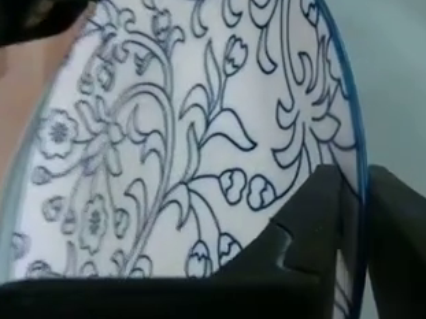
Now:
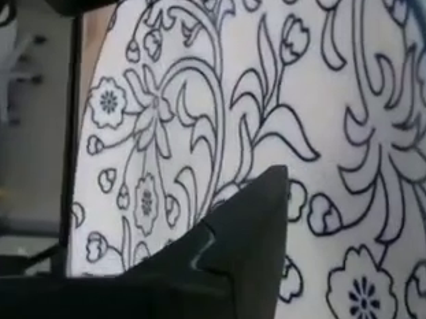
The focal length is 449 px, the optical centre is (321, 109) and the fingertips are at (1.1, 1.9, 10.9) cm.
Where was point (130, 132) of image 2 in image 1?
[79, 159]
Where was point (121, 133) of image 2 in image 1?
[69, 161]
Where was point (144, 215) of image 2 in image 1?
[91, 235]
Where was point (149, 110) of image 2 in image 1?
[101, 136]
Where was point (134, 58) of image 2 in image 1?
[88, 90]
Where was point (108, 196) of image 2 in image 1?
[53, 224]
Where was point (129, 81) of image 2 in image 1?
[81, 112]
